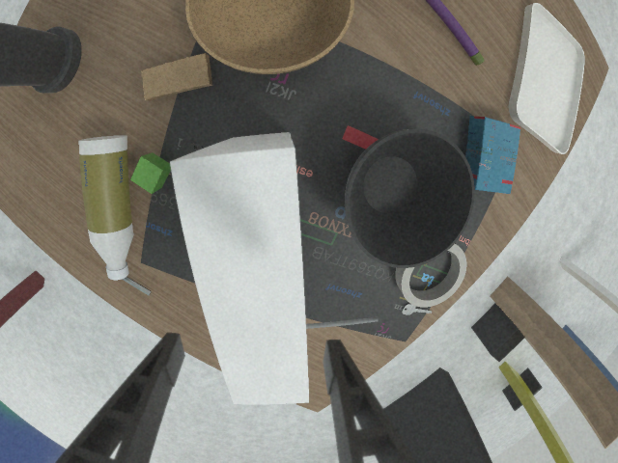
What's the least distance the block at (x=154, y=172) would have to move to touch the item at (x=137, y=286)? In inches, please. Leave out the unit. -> 5.8
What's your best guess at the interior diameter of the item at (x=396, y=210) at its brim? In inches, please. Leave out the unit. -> 5.1
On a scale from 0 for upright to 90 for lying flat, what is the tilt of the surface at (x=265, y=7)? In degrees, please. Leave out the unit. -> 90
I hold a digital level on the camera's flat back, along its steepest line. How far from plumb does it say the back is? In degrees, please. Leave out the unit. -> 67
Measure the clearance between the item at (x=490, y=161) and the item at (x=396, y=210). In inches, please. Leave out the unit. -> 1.5
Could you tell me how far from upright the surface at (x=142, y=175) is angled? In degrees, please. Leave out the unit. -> 90
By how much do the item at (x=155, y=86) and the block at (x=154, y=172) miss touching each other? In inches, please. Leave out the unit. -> 2.4
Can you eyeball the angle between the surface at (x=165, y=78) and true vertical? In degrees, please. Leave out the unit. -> 90
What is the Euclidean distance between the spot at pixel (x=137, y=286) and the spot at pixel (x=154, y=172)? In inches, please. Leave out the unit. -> 7.0
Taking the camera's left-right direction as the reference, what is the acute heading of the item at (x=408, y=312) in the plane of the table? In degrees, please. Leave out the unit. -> 16
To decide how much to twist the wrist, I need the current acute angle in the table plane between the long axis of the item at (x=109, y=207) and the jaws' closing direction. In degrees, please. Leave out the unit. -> 87
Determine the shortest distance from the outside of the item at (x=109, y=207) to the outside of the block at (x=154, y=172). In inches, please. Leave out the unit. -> 0.3
